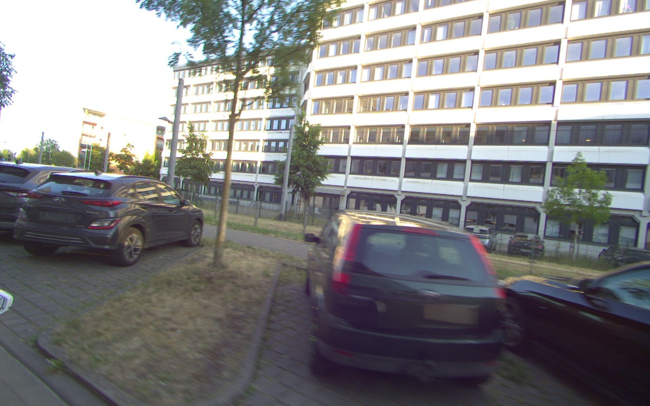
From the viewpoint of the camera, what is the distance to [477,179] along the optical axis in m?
29.7

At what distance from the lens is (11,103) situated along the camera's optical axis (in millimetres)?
13847

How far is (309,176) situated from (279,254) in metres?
19.9

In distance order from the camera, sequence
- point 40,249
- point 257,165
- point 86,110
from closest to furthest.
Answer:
point 40,249
point 257,165
point 86,110

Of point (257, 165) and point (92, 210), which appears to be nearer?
point (92, 210)

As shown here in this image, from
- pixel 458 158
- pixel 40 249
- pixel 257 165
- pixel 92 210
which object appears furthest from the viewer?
pixel 257 165

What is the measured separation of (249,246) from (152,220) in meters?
2.76

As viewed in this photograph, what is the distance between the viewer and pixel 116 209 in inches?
222

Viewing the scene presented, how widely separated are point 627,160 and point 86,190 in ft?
104

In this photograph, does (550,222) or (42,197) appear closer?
(42,197)

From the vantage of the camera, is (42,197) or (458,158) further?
(458,158)

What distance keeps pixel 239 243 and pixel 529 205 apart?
85.3 feet

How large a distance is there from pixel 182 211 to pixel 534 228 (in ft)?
92.1

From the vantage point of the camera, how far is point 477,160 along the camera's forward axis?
29333 millimetres

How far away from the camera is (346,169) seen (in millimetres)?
35733

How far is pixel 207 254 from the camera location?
24.8ft

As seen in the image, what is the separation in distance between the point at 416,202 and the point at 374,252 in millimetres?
30555

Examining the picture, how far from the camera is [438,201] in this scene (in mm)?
31080

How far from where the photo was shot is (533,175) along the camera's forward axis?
101ft

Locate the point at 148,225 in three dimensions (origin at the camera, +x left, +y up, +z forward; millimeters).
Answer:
(3396, -252, 6383)

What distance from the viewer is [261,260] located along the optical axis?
25.0 feet

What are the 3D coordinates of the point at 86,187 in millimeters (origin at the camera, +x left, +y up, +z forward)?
(4084, 408, 5691)

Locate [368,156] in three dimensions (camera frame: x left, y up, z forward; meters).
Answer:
(-4.33, 5.49, 34.48)
